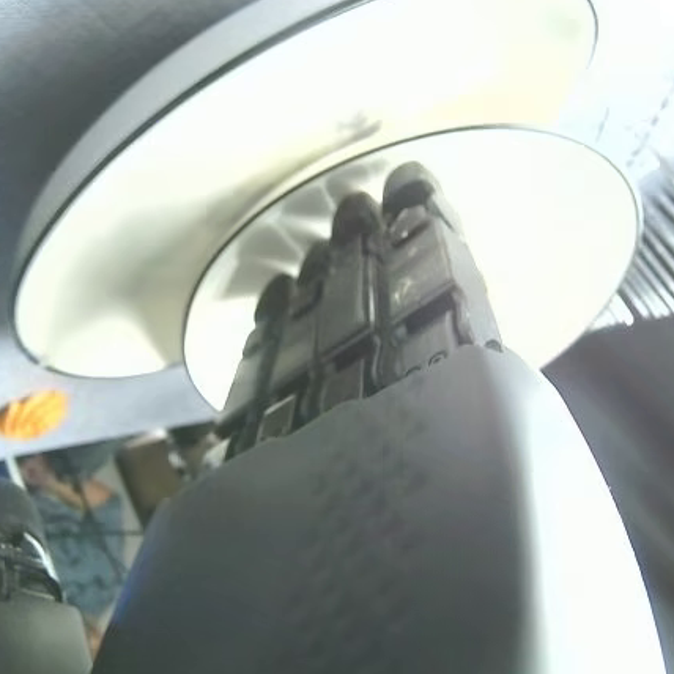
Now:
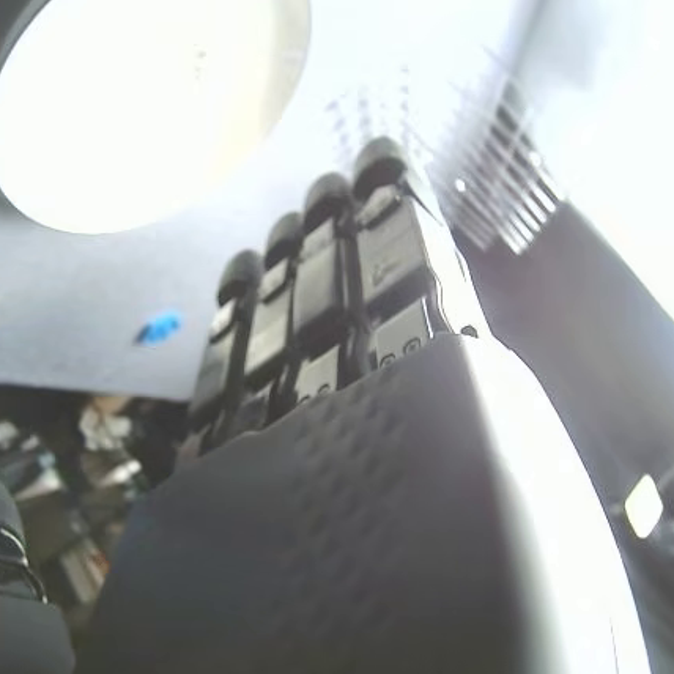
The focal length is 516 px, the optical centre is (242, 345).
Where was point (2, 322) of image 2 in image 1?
[88, 406]
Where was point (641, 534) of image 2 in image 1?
out of view
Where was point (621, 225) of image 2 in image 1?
out of view
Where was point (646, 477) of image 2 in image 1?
out of view
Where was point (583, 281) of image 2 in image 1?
out of view
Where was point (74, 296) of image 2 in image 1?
[173, 372]
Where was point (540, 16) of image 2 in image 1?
out of view
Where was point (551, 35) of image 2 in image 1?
out of view
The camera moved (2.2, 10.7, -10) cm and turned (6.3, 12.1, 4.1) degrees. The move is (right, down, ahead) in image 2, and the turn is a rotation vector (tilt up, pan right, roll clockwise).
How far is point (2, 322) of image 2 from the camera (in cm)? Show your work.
Match in image 1: (88, 406)
Lens distortion: small
Corrected for the turn = (88, 406) rotated by (-6.3, -12.1, -4.1) degrees = (-38, 490)
Disparity in y = 490 − 322 = 168 px
Pixels from centre = 490 − 345 = 145 px
Depth = (focal length × move down − pixels from centre × move ahead) / disparity = (516 × 10.7 − 145 × (-10)) / 168 = (5521.2 − (-1450)) / 168 = 6971.2 / 168 = 41.5 cm
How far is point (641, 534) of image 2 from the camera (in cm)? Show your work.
Match in image 1: out of view, so can't triangulate
Depth by eye ≈ 59.4 cm
